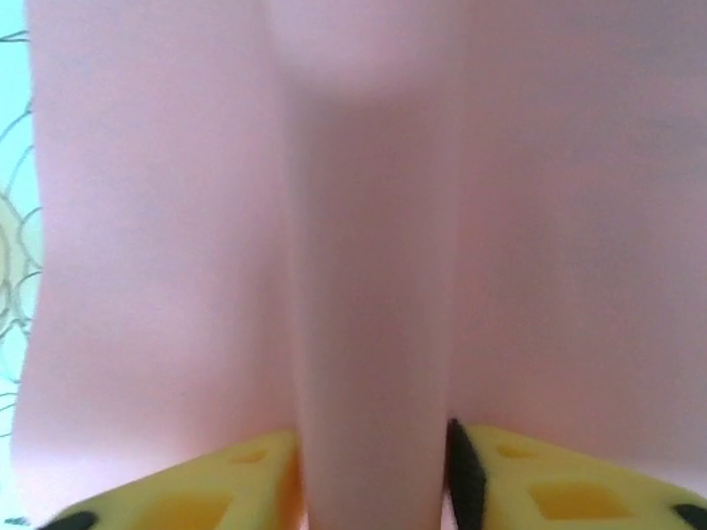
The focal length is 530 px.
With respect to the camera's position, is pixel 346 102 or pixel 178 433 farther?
pixel 178 433

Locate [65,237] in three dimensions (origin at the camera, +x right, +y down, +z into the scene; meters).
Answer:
(-0.053, -0.005, 0.098)

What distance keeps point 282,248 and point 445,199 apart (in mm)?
29

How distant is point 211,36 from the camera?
8.7 cm

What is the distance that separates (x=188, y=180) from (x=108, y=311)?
30mm

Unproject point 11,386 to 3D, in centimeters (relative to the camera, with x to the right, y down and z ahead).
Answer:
(-6.7, 2.4, 10.5)

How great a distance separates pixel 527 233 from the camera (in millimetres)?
89

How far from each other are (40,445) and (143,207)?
0.177 feet

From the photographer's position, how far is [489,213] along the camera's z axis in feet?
0.292

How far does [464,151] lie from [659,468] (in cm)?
7.0

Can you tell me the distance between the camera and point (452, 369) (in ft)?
0.313

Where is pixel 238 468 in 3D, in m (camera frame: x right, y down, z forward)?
(-0.016, 0.029, 0.075)

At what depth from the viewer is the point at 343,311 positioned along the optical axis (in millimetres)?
87

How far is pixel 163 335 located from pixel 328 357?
33 millimetres

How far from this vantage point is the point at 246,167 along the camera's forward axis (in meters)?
0.091

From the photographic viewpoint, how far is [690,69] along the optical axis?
0.082m

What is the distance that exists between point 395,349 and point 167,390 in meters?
0.046

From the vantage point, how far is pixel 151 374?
10.1 cm

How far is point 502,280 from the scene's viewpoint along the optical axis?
91mm
